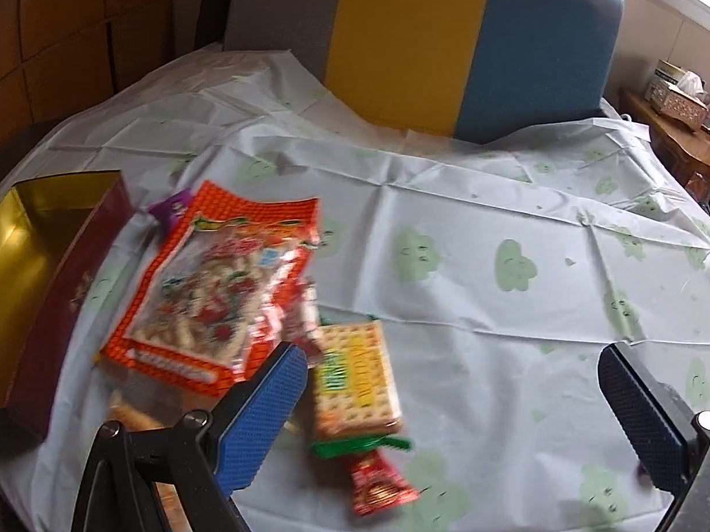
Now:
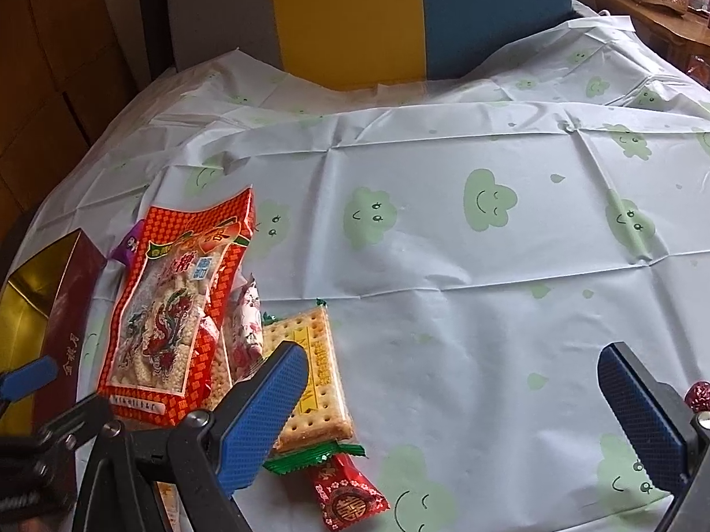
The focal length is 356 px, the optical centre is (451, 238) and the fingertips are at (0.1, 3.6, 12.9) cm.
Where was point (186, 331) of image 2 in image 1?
[249, 311]
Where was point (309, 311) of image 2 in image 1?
[364, 323]
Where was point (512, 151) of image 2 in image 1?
[537, 230]
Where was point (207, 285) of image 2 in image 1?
[272, 275]
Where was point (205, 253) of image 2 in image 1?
[273, 245]
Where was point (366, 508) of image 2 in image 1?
[396, 497]
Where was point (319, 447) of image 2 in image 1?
[369, 438]
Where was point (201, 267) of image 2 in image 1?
[268, 256]
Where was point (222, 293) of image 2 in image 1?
[289, 286]
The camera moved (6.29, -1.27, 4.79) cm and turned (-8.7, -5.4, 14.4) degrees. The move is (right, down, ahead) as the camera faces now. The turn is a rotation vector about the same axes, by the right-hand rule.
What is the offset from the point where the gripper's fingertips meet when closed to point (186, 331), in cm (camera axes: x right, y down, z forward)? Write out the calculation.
Same point in image 1: (249, 311)
Lens distortion: too large to triangulate
Depth ~ 16.5 cm
Right of the camera ~ -15.9 cm
Down from the camera ~ 5.6 cm
Offset = (right, down, depth) - fingertips = (-15.9, 5.6, 16.5) - (0.1, 3.6, 12.9) = (-16.0, 2.0, 3.6) cm
Between the fingers? no
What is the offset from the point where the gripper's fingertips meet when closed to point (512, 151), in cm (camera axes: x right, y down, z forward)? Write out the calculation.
Same point in image 1: (537, 230)
Lens distortion: small
Corrected for the turn = (537, 230) rotated by (8.7, 5.4, -14.4) degrees = (563, 148)
Parallax in x = 563 - 512 = 51 px
Pixels from centre = 563 - 451 = 112 px
Depth = (focal length * move right - pixels from centre * move ahead) / parallax = (356 * 6.29 - 112 * 4.79) / 51 = (2239.24 - 536.48) / 51 = 1702.76 / 51 = 33.4 cm
Right of the camera ~ 5.9 cm
Down from the camera ~ -8.4 cm
Offset = (right, down, depth) - fingertips = (5.9, -8.4, 33.4) - (0.1, 3.6, 12.9) = (5.8, -12.0, 20.5) cm
Between the fingers? no
